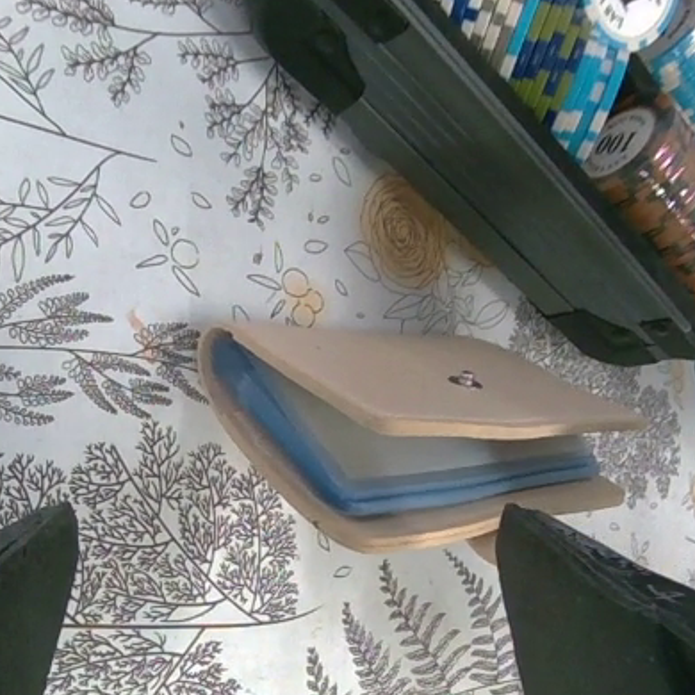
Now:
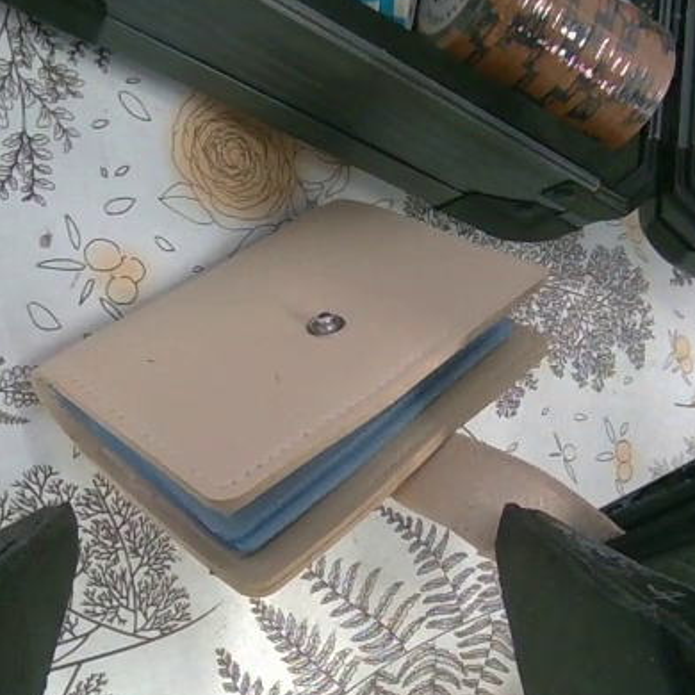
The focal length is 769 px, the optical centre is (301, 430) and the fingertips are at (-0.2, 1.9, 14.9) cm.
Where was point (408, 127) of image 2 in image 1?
[556, 243]
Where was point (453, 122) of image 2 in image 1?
[591, 241]
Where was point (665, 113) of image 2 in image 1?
out of view
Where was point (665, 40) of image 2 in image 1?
out of view
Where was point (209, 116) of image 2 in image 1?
[392, 196]
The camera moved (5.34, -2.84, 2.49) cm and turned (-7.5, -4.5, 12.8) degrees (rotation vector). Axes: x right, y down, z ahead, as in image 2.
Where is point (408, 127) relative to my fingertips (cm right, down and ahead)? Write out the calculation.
Match in image 1: (556, 243)
Lens distortion: small
Corrected for the turn = (556, 243) rotated by (7.5, 4.5, -12.8) degrees = (575, 62)
Disparity in x = 575 - 408 = 167 px
Pixels from centre = 575 - 301 = 274 px
Depth = (focal length * move right - pixels from centre * move ahead) / disparity = (769 * 5.34 - 274 * 2.49) / 167 = (4106.46 - 682.26) / 167 = 3424.2 / 167 = 20.5 cm
Right of the camera = (x - centre x) * depth / focal length = (408 - 301) * 20.5 / 769 = 2.9 cm
Down from the camera = (y - centre y) * depth / focal length = (127 - 430) * 20.5 / 769 = -8.1 cm
Offset = (right, down, depth) - fingertips = (2.9, -8.1, 20.5) - (-0.2, 1.9, 14.9) = (3.1, -10.0, 5.6) cm
Between the fingers? no
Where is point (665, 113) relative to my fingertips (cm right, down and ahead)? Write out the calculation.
Match in image 1: out of view, so can't triangulate
Estimated depth ~ 23.8 cm
Right of the camera ~ 11.4 cm
Down from the camera ~ -9.9 cm
Offset = (right, down, depth) - fingertips = (11.4, -9.9, 23.8) - (-0.2, 1.9, 14.9) = (11.6, -11.8, 8.9) cm
Between the fingers? no
